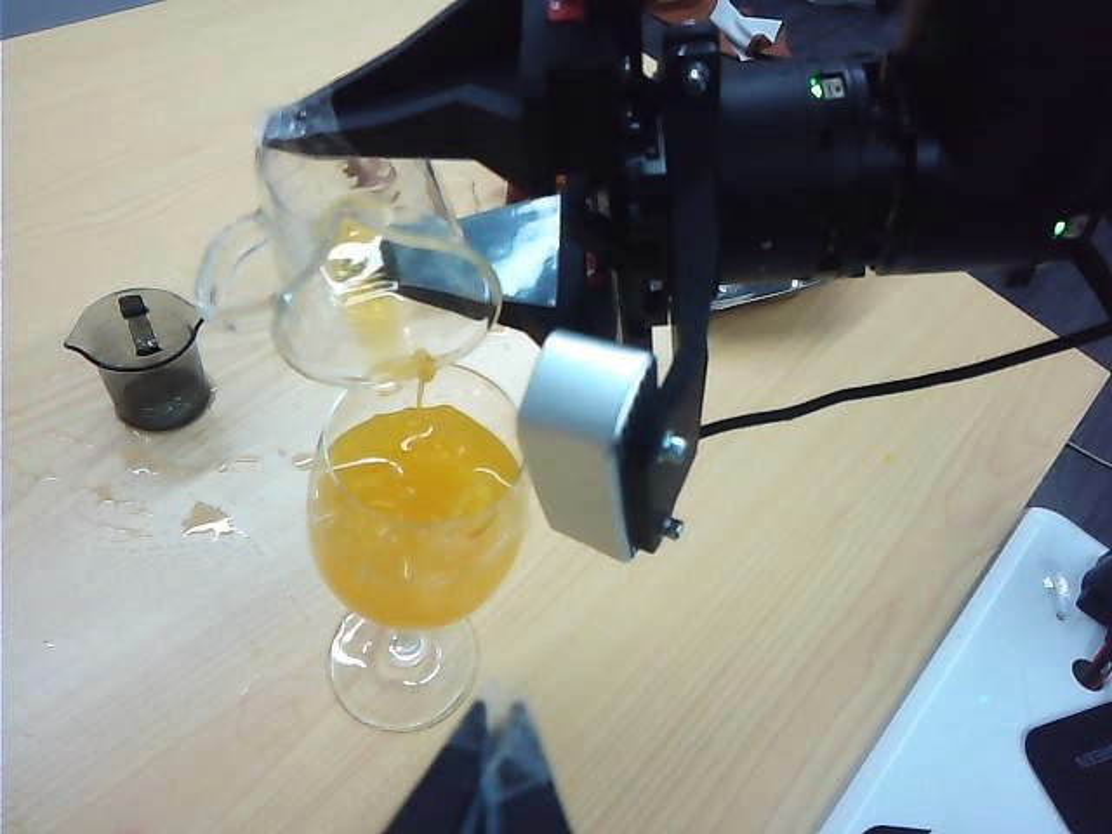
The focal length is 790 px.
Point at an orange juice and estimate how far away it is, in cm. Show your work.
Location: (419, 508)
Opposite edges: (417, 407), (417, 626)
Size in the image = 626 − 407 = 219 px
Physical size ≈ 7.7 cm
Depth = focal length × physical size / size in the image = 790 × 7.7 / 219 = 27.8 cm
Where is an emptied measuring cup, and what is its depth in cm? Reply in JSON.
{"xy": [136, 334], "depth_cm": 44.8}
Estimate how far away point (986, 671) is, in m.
0.465
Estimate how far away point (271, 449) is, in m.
0.464
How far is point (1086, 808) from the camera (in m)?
0.425
